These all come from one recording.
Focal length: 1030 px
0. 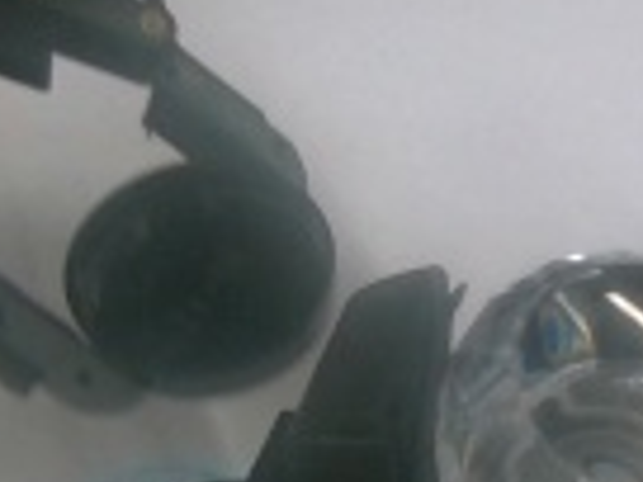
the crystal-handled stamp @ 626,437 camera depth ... 7.8 cm
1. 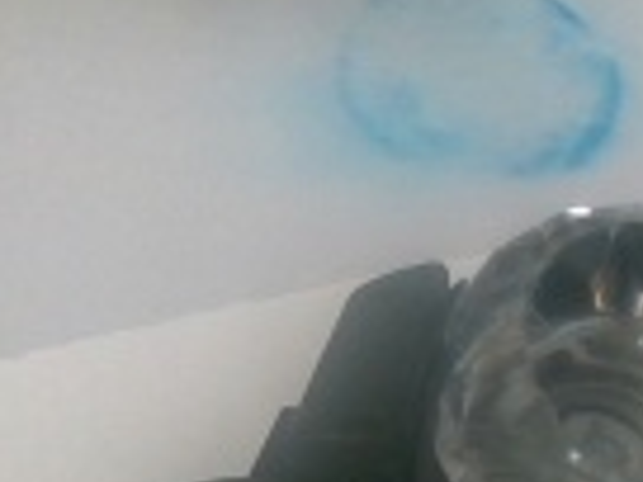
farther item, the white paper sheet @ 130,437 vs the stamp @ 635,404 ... the white paper sheet
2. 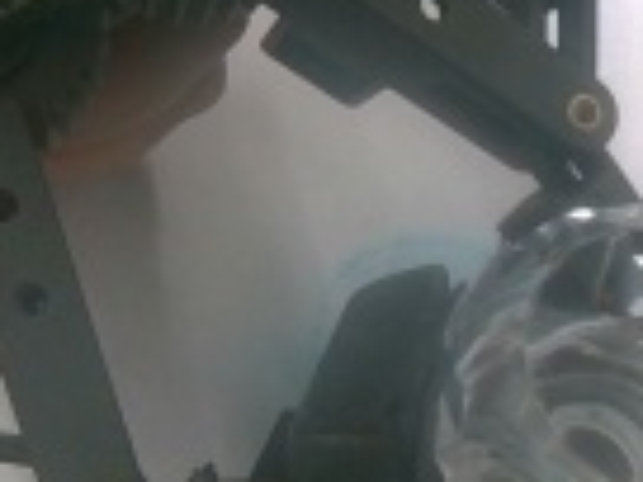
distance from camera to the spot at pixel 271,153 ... 23.4 cm
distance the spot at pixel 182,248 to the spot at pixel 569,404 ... 15.0 cm
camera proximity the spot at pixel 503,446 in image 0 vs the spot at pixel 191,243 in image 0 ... the spot at pixel 503,446 in image 0
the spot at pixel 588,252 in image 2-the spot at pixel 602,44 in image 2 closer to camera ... the spot at pixel 588,252 in image 2
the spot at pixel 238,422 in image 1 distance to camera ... 14.8 cm
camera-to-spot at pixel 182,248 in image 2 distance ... 22.0 cm
